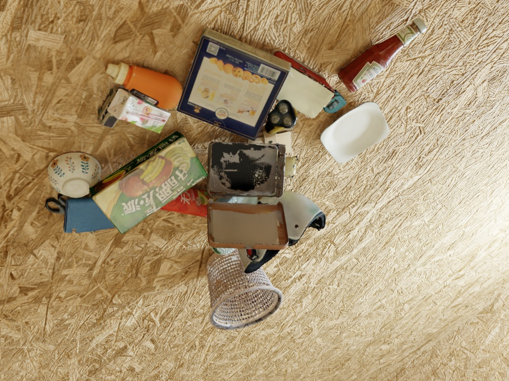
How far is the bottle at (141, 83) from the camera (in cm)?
94.6
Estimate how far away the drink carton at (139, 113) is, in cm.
97.8
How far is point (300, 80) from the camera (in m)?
1.014
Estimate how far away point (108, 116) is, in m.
0.965
